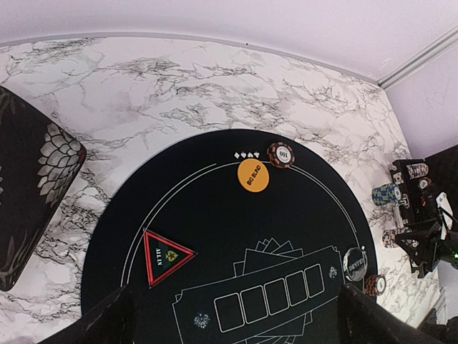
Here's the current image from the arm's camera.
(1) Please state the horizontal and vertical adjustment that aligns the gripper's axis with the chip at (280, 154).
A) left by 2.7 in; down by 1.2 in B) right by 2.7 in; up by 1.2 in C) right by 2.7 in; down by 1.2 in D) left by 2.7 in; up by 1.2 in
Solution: C
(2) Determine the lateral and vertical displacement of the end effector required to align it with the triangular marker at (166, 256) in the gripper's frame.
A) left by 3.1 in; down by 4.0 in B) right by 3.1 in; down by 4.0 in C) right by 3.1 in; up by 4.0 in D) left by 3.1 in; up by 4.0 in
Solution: A
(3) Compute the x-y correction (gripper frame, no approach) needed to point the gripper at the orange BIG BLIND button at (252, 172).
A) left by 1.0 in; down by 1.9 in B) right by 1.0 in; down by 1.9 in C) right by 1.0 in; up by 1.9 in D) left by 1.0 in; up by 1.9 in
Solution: B
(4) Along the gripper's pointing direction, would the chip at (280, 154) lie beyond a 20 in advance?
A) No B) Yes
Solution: A
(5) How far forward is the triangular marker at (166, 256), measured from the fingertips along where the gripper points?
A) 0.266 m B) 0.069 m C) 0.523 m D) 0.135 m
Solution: D
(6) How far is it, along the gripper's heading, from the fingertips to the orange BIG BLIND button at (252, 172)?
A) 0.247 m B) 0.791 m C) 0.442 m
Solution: A
